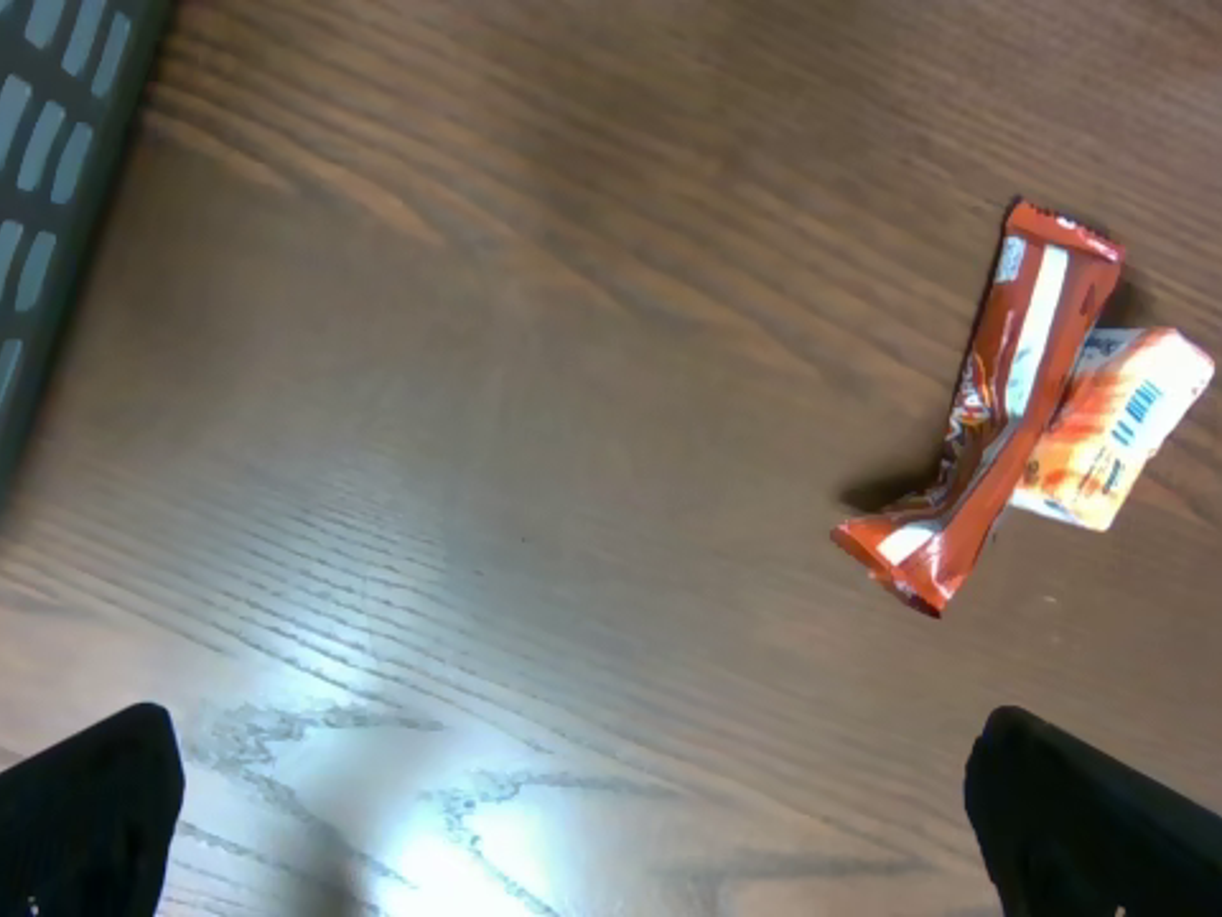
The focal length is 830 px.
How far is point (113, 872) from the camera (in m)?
0.084
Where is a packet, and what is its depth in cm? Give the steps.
Pixel: (1139, 380)
Edge pixels: (1071, 522), (1162, 329)
Size in pixels = sqrt((1162 - 1071)^2 + (522 - 329)^2) = 213 px
Physical size: about 7.7 cm
Distance from the camera = focal length * physical size / size in pixels = 830 * 7.7 / 213 = 30.0 cm
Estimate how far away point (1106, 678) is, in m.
0.361
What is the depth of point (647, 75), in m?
0.324
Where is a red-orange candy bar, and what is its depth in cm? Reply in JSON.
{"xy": [917, 543], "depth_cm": 31.2}
